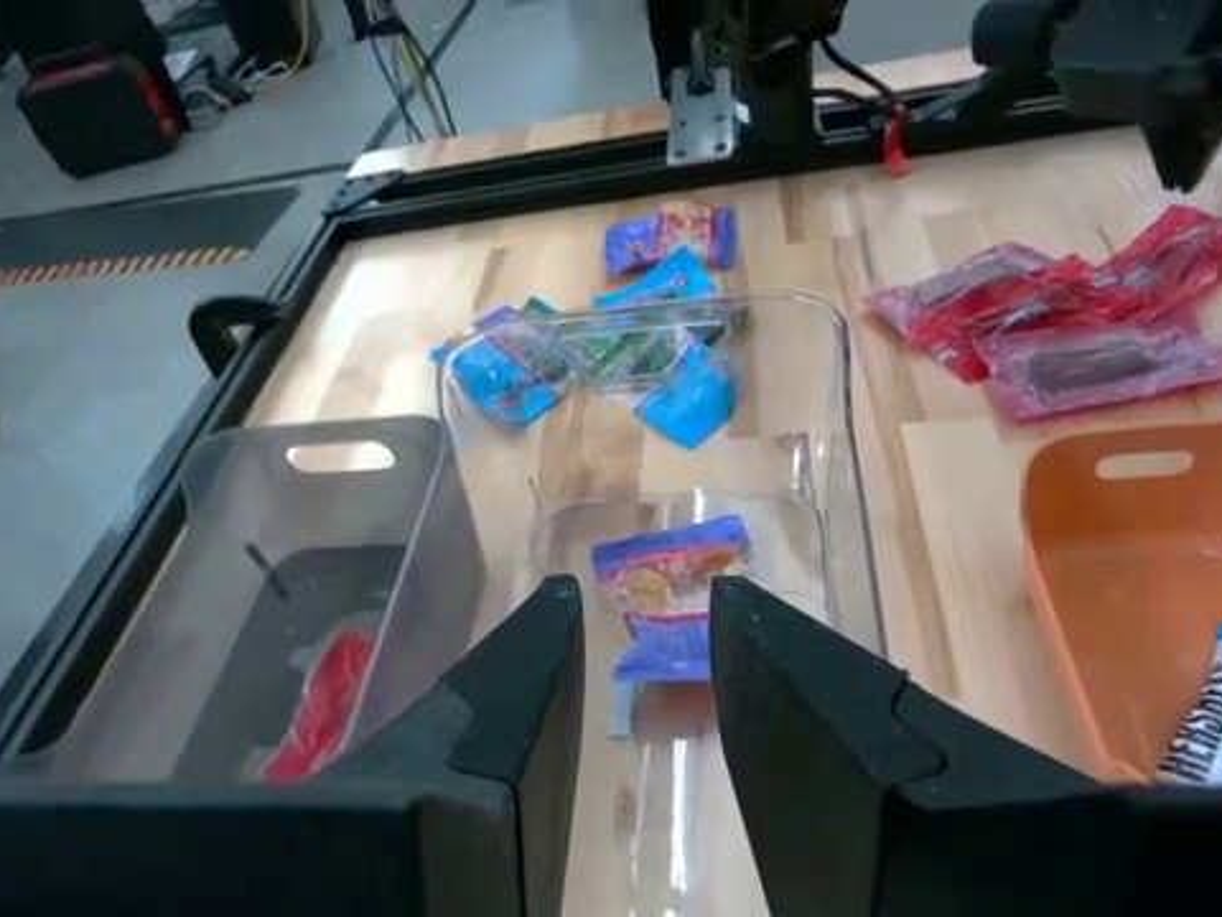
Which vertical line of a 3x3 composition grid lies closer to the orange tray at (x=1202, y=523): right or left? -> Right.
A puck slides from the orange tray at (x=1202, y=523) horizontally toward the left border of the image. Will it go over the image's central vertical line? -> Yes.
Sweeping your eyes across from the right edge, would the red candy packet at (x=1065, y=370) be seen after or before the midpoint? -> Before.
